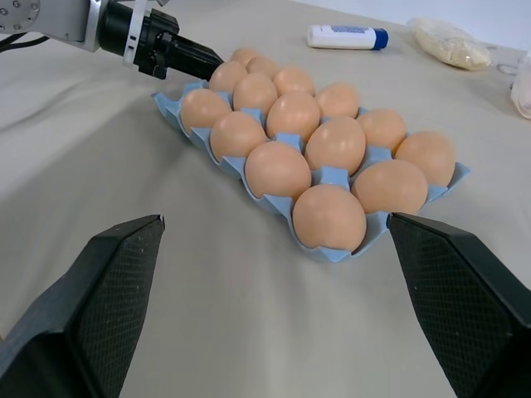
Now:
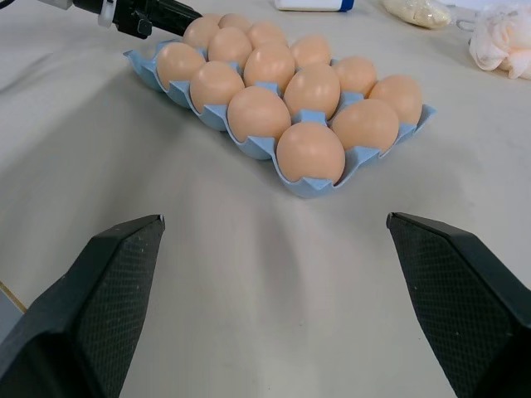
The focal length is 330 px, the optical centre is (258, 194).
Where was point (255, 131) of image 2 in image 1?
[272, 189]
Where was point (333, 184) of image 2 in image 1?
[352, 253]
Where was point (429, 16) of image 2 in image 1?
[467, 58]
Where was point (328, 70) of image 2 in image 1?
[353, 125]
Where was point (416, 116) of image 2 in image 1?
[447, 177]
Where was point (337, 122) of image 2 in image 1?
[360, 181]
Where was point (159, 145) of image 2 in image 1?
[176, 192]
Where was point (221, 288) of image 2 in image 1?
[222, 365]
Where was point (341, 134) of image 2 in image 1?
[363, 196]
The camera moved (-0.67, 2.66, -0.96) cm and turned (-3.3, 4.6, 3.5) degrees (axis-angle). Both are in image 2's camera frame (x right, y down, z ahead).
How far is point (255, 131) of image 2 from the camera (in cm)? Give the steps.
Same point in image 1: (272, 189)
Lens distortion: small
Without the rotation = (272, 189) rotated by (3.3, -4.6, -3.5) degrees = (245, 170)
Parallax in y = 170 - 131 = 39 px
Pixels from centre = 170 - 194 = -24 px
Depth = (focal length * move down - pixels from centre * move ahead) / parallax = (330 * 2.66 - (-24) * (-0.96)) / 39 = (877.8 - 23.04) / 39 = 854.76 / 39 = 21.9 cm
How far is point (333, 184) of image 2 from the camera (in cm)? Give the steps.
Same point in image 1: (352, 253)
Lens distortion: small
Without the rotation = (352, 253) rotated by (3.3, -4.6, -3.5) degrees = (326, 228)
Parallax in y = 228 - 184 = 44 px
Pixels from centre = 228 - 194 = 34 px
Depth = (focal length * move down - pixels from centre * move ahead) / parallax = (330 * 2.66 - 34 * (-0.96)) / 44 = (877.8 - (-32.64)) / 44 = 910.44 / 44 = 20.7 cm
